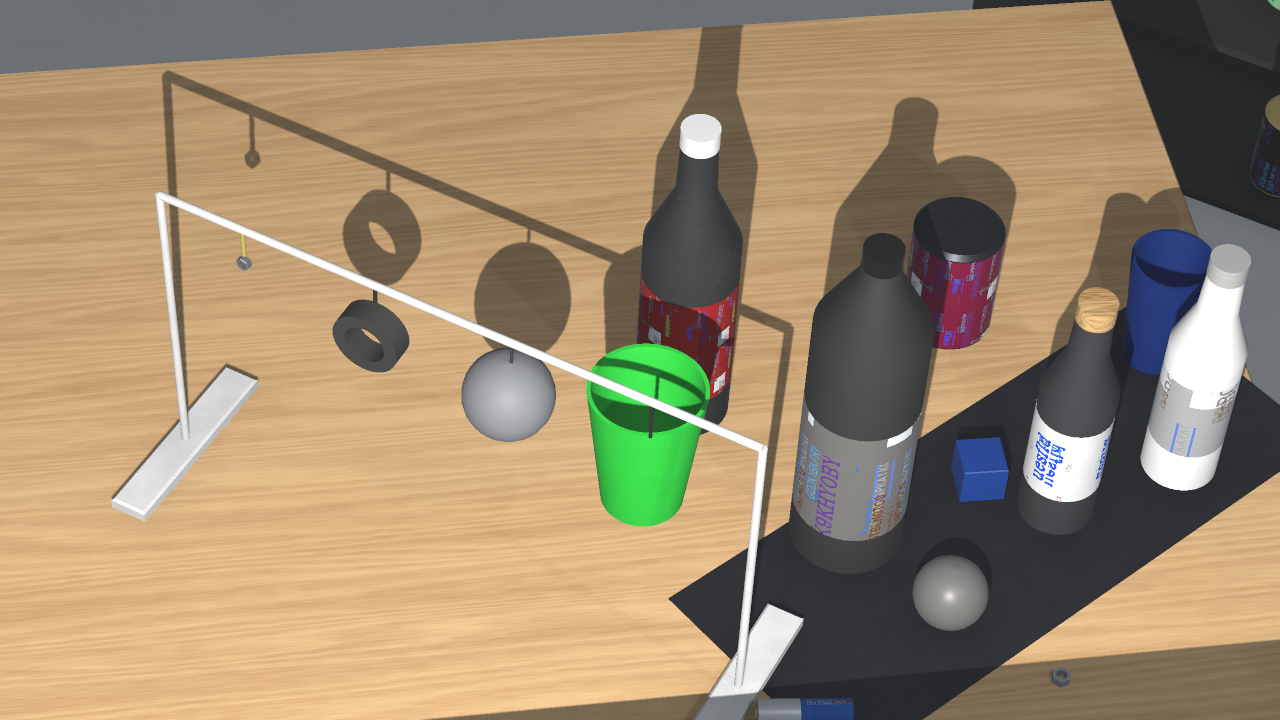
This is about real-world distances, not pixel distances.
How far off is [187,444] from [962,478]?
604 mm

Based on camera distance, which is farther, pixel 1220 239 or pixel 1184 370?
pixel 1220 239

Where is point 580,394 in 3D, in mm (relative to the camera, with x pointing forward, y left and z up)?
(2461, 48, -28)

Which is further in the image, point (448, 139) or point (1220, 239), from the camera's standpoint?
point (1220, 239)

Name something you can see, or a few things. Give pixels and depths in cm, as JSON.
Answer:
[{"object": "bottle", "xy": [861, 414], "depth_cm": 221.2}]

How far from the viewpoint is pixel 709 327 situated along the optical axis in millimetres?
2344

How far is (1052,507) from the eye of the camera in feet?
7.74

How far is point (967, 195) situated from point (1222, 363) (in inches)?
15.16

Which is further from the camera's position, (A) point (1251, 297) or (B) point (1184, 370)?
(A) point (1251, 297)

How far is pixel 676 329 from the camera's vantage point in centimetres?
234.3

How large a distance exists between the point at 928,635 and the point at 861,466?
5.96 inches

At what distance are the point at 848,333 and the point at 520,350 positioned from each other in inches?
9.37

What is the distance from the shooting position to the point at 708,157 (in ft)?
7.35

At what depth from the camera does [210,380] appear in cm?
245.6

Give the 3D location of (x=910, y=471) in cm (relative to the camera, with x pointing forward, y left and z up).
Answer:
(229.8, -20.3, -8.4)

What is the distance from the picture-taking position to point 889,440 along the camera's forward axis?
7.340 ft

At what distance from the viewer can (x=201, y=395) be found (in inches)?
95.68

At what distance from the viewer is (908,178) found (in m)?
2.64
